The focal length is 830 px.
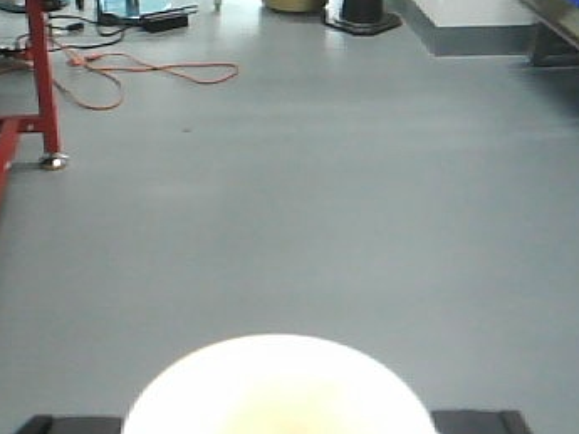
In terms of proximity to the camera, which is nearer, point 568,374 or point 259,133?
point 568,374

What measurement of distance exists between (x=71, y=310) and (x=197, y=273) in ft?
0.97

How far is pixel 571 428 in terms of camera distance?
149.5 centimetres

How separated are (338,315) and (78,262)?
0.67 m

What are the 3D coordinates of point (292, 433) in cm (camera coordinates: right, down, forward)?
(0.0, 2.8, 10.8)

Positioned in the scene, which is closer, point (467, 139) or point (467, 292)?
point (467, 292)

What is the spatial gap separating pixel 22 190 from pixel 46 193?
0.08 meters

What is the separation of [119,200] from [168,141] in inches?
16.28

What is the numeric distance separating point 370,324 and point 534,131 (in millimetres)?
1356

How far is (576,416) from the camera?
1.54 meters

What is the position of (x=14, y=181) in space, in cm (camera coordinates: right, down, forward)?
(-79.1, -10.1, 236.4)

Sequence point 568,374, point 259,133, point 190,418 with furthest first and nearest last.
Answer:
point 259,133 > point 568,374 > point 190,418

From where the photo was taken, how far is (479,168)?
249.6 cm

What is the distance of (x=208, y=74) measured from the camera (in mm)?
3048

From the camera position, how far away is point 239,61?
10.602 feet

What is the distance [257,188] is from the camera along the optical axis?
2.32m

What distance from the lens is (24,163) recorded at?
243.1 centimetres

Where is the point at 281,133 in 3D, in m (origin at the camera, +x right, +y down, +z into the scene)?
(-0.027, -0.264, 2.610)

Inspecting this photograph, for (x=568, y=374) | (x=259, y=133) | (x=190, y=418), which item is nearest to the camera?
(x=190, y=418)

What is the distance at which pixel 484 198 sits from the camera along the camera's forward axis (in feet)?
7.60

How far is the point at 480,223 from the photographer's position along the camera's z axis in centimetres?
218.4

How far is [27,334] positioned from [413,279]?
87.6cm

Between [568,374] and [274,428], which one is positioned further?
[568,374]
